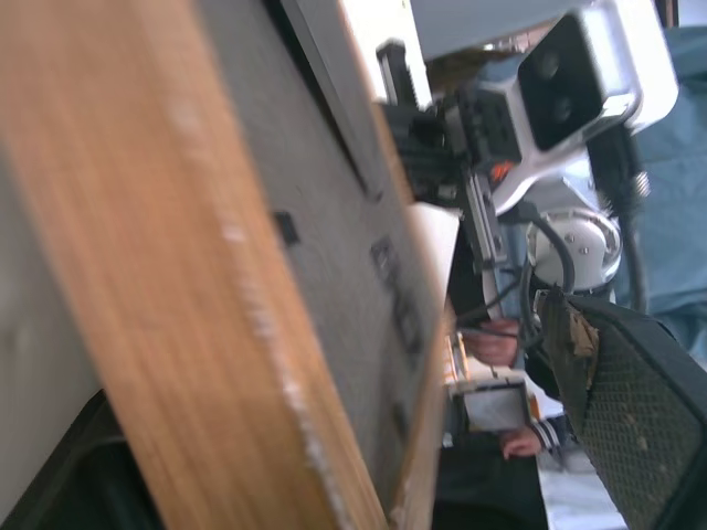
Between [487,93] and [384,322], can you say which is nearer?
[384,322]

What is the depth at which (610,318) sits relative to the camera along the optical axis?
7.3cm

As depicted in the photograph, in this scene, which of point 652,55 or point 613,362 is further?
point 652,55

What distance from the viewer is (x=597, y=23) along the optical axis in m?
0.138

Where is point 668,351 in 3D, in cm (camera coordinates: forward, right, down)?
(6.4, 4.7, 1.3)

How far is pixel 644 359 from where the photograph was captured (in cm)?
6.3

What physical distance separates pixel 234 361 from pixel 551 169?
0.552 ft

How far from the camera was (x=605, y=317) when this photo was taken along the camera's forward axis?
0.241ft

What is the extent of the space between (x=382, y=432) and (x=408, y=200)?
0.118 metres

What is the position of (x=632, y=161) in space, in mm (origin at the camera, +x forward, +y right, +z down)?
(151, 98, -37)

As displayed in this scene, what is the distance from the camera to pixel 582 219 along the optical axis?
260 mm

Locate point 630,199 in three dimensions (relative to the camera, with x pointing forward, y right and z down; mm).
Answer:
(161, 103, -25)

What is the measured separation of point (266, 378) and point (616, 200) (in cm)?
16.1

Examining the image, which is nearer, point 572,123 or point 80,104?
point 80,104

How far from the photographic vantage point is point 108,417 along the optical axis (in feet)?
0.197

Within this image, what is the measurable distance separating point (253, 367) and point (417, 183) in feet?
0.507

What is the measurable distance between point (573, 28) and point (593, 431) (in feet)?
0.424

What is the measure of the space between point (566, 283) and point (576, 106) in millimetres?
145

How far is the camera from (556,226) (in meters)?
0.265

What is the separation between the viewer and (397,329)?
119 millimetres

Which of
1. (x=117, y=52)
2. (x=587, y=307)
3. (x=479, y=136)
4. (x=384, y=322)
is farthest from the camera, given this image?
(x=479, y=136)

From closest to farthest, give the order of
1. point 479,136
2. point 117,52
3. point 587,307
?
point 117,52 → point 587,307 → point 479,136

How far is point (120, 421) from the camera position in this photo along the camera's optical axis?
57mm
